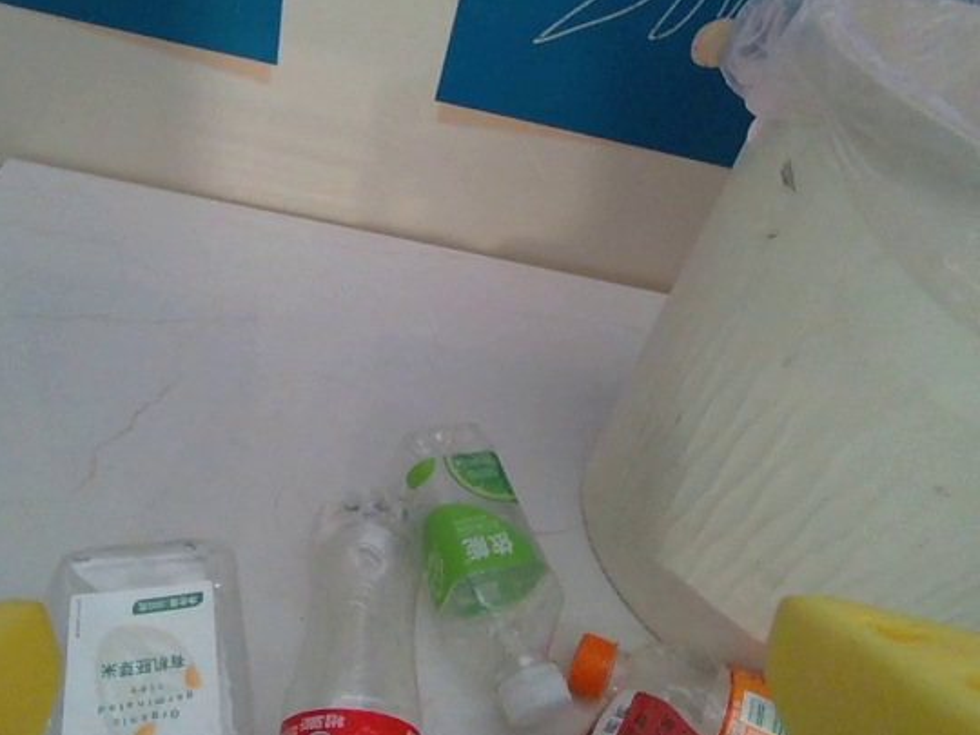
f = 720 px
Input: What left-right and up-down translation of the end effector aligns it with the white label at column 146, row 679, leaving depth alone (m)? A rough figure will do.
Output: The gripper is lined up with the white label at column 146, row 679 once it moves 0.11 meters to the left and 0.17 meters down.
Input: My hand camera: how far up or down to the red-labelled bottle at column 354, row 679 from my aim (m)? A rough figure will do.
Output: The up/down move of the end effector in its own frame that lines it up with the red-labelled bottle at column 354, row 679 is 0.18 meters down.
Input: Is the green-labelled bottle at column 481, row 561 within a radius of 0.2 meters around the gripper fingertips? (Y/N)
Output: N
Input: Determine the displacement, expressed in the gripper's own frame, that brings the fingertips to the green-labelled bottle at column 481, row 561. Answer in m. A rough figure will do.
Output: The hand-frame displacement from the fingertips to the green-labelled bottle at column 481, row 561 is 0.04 meters to the right, 0.17 meters down and 0.21 meters forward.
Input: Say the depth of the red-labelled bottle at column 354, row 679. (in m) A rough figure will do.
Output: The camera depth at the red-labelled bottle at column 354, row 679 is 0.31 meters.
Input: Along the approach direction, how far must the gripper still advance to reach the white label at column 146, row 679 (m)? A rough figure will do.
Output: Along where the gripper points, the separation between its tips and the white label at column 146, row 679 is 0.14 meters.
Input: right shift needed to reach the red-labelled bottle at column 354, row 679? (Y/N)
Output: N
